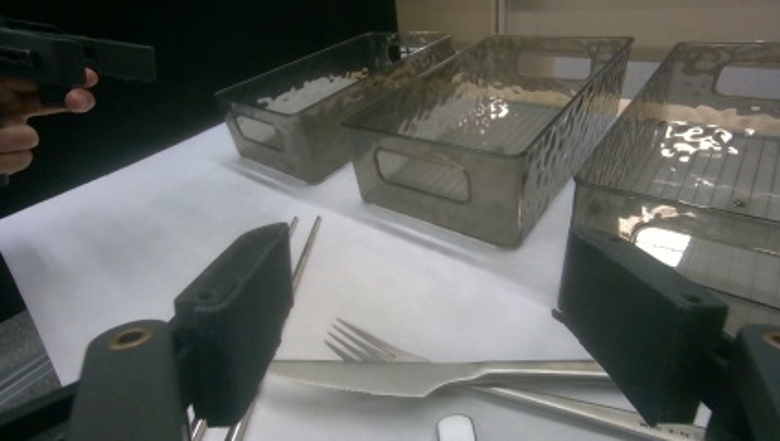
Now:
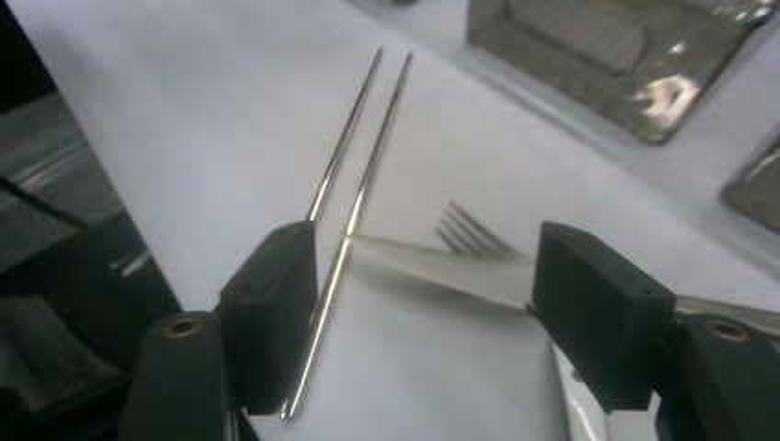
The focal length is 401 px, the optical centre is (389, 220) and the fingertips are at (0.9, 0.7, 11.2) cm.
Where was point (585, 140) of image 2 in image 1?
[458, 256]
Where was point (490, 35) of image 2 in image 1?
[378, 194]
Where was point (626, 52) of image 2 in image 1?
[460, 187]
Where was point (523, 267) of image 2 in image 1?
[414, 364]
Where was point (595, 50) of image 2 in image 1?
[442, 190]
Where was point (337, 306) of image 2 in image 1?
[249, 431]
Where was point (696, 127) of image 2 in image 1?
[540, 231]
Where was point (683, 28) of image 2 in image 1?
[483, 164]
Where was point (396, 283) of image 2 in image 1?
[302, 401]
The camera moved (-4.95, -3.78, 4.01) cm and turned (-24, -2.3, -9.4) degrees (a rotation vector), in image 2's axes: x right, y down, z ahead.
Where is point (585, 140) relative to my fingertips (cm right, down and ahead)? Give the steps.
In image 1: (458, 256)
Lens distortion: small
With the camera's turn undone = (458, 256) rotated by (24, 2.3, 9.4) degrees = (486, 97)
Disparity in x = 486 - 585 = -99 px
Pixels from centre = 486 - 389 = 97 px
Depth = (focal length × move right - pixels from centre × move ahead) / disparity = (401 × (-4.95) - 97 × 4.01) / (-99) = (-1984.95 - 388.97) / (-99) = -2373.92 / (-99) = 24.0 cm
Right of the camera = (x - centre x) × depth / focal length = (585 - 389) × 24.0 / 401 = 11.7 cm
Down from the camera = (y - centre y) × depth / focal length = (140 - 220) × 24.0 / 401 = -4.8 cm
Offset = (right, down, depth) - fingertips = (11.7, -4.8, 24.0) - (0.9, 0.7, 11.2) = (10.8, -5.5, 12.8) cm
Is that point where the fingertips would close? no
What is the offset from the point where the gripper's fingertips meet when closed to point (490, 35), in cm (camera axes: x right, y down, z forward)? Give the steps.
In image 1: (378, 194)
Lens distortion: small
With the camera's turn undone = (378, 194) rotated by (24, 2.3, 9.4) degrees = (414, 10)
Disparity in x = 414 - 490 = -76 px
Pixels from centre = 414 - 389 = 25 px
Depth = (focal length × move right - pixels from centre × move ahead) / disparity = (401 × (-4.95) - 25 × 4.01) / (-76) = (-1984.95 - 100.25) / (-76) = -2085.2 / (-76) = 27.4 cm
Right of the camera = (x - centre x) × depth / focal length = (490 - 389) × 27.4 / 401 = 6.9 cm
Down from the camera = (y - centre y) × depth / focal length = (35 - 220) × 27.4 / 401 = -12.6 cm
Offset = (right, down, depth) - fingertips = (6.9, -12.6, 27.4) - (0.9, 0.7, 11.2) = (6.0, -13.3, 16.2) cm
Is that point where the fingertips would close? no
